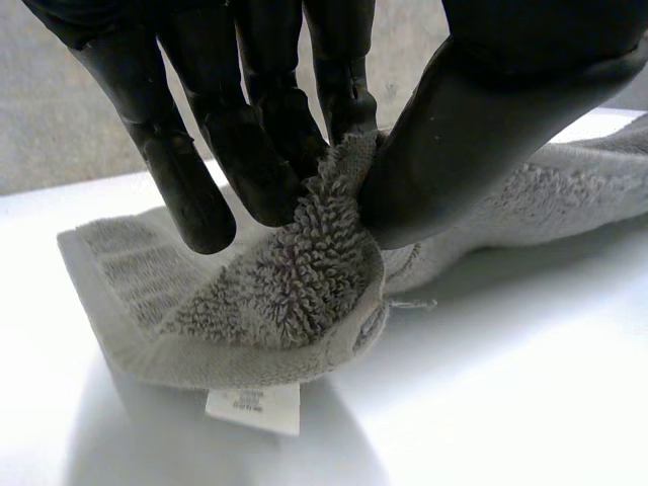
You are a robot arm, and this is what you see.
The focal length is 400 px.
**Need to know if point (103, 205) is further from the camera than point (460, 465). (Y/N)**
Y

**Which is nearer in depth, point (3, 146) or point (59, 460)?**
Point (59, 460)

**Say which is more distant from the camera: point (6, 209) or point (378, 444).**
Point (6, 209)

